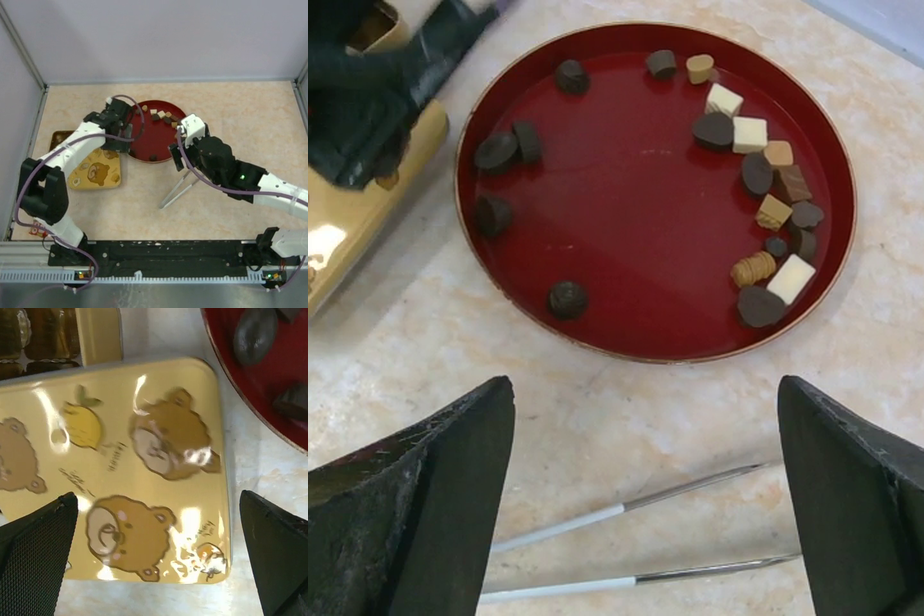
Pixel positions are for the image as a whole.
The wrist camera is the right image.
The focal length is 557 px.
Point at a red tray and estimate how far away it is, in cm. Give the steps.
Position in the image: (630, 205)
Endpoints: (458, 192), (855, 192)
Apparent size = 855 - 458 = 397 px
Real size ≈ 30.0 cm
Depth = focal length × real size / apparent size = 557 × 30.0 / 397 = 42.1 cm
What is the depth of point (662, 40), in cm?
47.8
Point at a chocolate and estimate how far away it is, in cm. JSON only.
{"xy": [759, 167], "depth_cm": 43.4}
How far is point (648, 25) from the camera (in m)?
0.469
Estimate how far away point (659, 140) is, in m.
0.455
